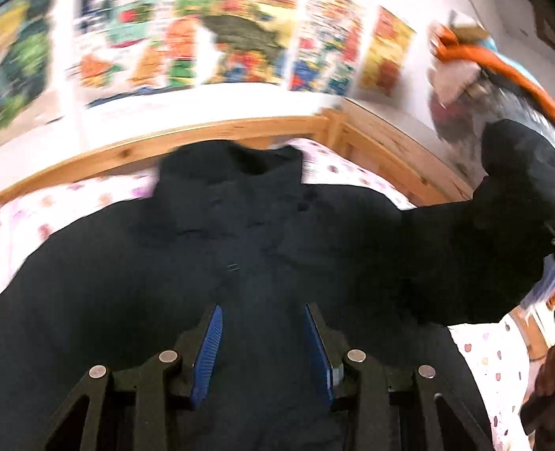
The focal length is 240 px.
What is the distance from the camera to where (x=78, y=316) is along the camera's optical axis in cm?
15.6

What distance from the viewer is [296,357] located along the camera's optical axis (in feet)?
0.71

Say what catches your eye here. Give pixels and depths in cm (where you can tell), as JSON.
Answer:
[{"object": "large dark navy padded jacket", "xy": [194, 258], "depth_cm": 26.5}, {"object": "pink patterned sheet", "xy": [491, 365]}]

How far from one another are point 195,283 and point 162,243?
0.06 metres

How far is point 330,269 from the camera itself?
0.31 m

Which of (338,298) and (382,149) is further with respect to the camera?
(382,149)

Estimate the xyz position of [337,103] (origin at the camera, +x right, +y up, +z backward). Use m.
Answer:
(0.214, 0.432, -0.764)

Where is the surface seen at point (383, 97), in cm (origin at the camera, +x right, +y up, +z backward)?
(45.1, 54.5, -86.0)

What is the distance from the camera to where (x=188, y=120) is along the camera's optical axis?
1.786ft

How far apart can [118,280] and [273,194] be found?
9.02 inches

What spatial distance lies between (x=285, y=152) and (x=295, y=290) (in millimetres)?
190

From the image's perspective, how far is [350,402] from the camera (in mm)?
58

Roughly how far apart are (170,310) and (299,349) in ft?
0.45

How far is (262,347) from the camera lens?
219 millimetres

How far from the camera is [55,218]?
0.20 m

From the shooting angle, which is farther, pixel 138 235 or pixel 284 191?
pixel 284 191

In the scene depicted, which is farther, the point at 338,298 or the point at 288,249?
the point at 288,249

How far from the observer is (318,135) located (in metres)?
0.73
